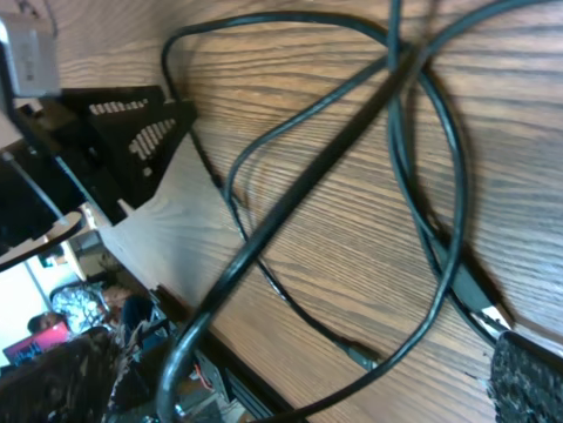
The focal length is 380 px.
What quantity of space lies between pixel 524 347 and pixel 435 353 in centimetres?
13.2

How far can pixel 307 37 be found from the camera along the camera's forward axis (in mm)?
183

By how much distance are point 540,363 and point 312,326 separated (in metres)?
0.227

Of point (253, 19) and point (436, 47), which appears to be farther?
point (253, 19)

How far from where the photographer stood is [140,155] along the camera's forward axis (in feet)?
0.938

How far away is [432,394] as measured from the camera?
8.43 inches

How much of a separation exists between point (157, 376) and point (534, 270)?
48.6cm

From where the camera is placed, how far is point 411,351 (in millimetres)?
215

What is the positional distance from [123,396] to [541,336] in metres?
0.468

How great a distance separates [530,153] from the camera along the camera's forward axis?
0.405 feet

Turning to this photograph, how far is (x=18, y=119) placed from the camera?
0.790ft

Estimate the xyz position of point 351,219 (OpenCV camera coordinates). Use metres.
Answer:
(0.039, 0.004, 0.211)

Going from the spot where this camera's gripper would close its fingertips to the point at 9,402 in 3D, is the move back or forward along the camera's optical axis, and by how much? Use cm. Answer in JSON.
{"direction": "back", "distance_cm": 2.9}

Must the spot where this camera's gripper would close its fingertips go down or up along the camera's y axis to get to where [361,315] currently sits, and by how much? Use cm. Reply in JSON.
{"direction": "down", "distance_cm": 3.2}

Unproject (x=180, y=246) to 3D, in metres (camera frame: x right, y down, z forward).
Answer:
(-0.126, 0.043, 0.487)

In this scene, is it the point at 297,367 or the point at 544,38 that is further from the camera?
the point at 297,367

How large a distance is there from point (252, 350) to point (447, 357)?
27.4 centimetres

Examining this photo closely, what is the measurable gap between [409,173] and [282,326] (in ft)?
0.720

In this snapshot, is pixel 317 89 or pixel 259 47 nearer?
pixel 317 89

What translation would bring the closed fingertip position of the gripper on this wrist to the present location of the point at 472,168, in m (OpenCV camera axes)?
(0.067, -0.051, 0.048)

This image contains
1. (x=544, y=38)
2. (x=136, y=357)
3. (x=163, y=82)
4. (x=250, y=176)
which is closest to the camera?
(x=544, y=38)

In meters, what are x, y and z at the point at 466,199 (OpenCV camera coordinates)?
(0.074, -0.005, 0.148)

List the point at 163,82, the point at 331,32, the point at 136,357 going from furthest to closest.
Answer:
the point at 136,357 > the point at 163,82 > the point at 331,32

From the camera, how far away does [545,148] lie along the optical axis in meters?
0.119

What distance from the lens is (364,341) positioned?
24.8cm

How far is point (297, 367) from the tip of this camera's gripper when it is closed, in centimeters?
27.9

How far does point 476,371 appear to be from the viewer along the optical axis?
18.1 centimetres
